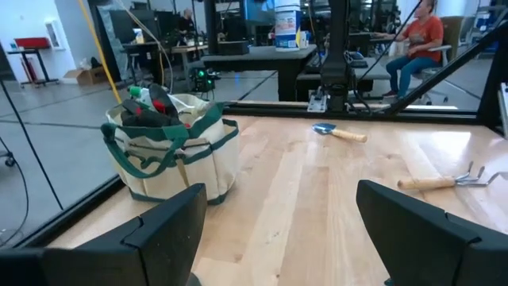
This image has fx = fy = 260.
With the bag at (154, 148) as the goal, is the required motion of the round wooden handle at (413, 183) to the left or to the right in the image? left
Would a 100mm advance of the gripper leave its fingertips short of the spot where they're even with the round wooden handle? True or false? true
